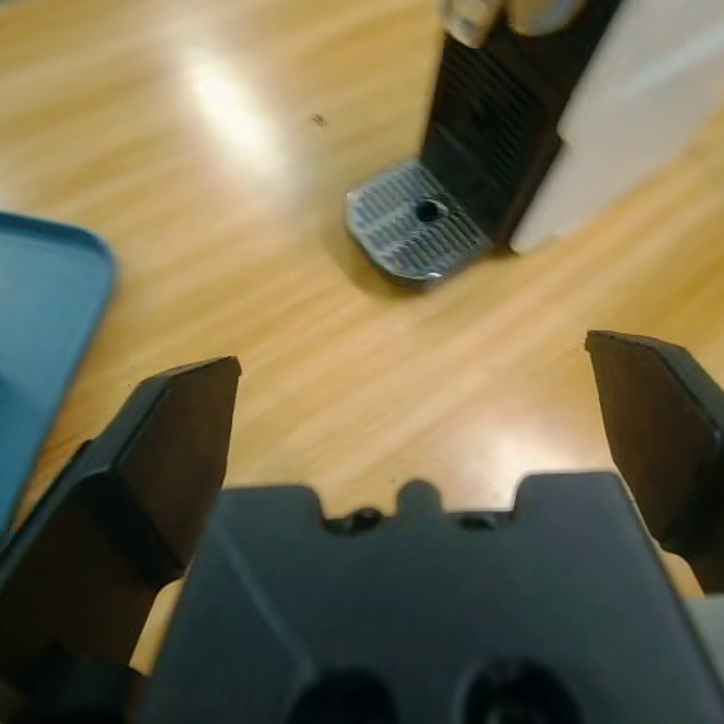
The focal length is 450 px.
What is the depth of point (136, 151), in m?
0.31
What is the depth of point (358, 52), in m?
0.37
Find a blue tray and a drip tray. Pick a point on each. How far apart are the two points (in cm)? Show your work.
Blue tray: at (14, 285), depth ≈ 26.3 cm
Drip tray: at (417, 234), depth ≈ 28.7 cm
Difference across the image ≈ 24.3 cm
Depth difference = 28.7 − 26.3 = 2.4 cm
Distance = √(difference across the image² + depth difference²) = √(24.3² + 2.4²) = 24.4 cm
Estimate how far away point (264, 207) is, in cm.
30.7
